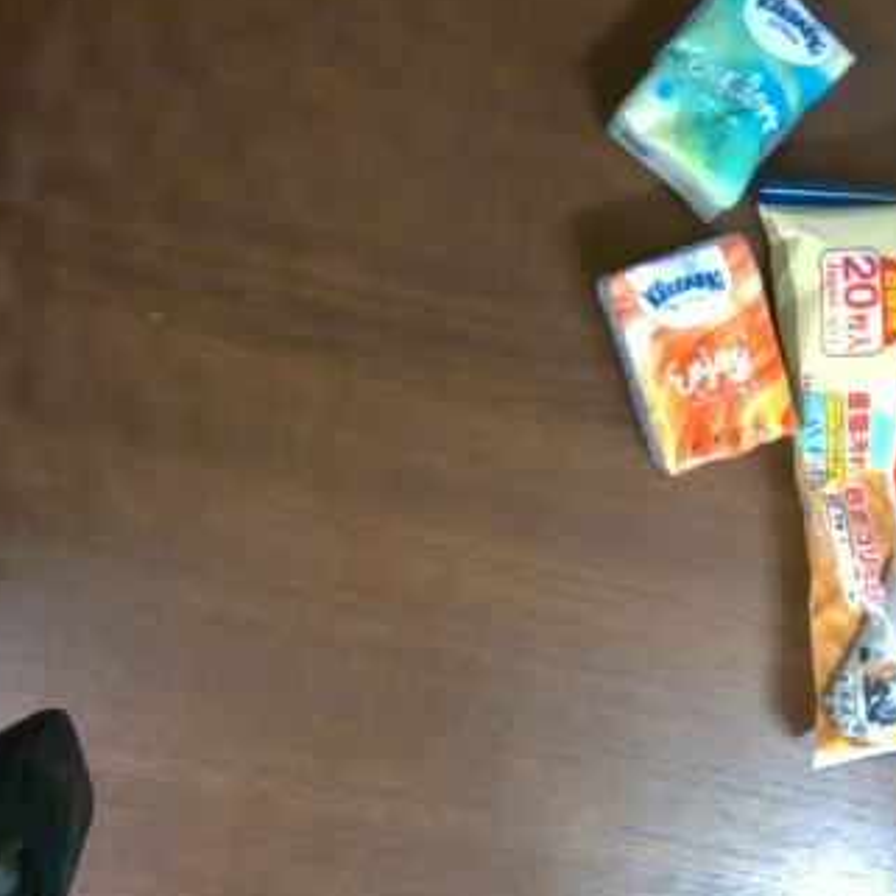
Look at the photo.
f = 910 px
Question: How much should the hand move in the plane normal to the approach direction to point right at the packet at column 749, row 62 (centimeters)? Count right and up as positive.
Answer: +7.1, +5.1

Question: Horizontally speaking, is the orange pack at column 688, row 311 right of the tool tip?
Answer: Yes.

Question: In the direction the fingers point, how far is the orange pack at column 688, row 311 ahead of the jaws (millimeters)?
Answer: 227

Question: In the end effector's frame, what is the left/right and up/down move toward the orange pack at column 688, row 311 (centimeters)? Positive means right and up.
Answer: +5.1, -2.6

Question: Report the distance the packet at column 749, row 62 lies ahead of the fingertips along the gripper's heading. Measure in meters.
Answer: 0.262

